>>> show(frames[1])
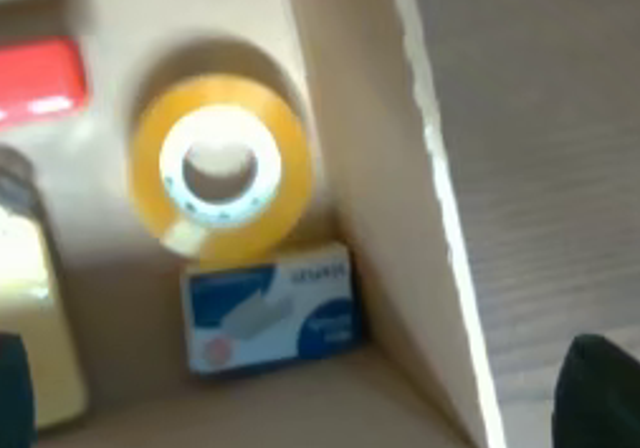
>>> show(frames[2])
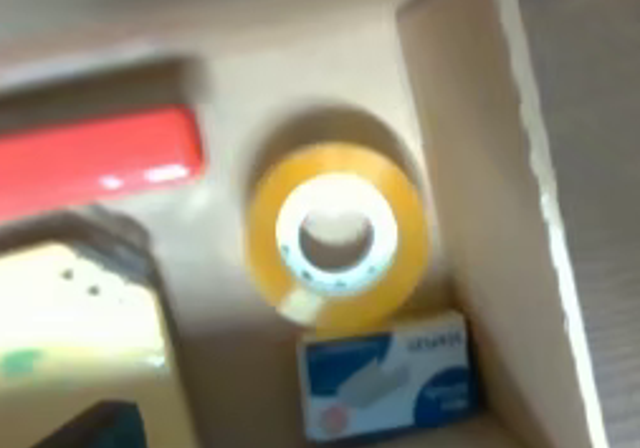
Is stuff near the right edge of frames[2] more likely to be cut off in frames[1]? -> no
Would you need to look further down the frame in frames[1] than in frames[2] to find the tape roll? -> no
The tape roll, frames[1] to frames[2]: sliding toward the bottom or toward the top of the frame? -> toward the bottom
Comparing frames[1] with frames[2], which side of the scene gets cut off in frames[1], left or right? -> left
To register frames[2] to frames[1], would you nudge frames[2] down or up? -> up
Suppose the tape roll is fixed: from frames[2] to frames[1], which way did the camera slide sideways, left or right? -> right
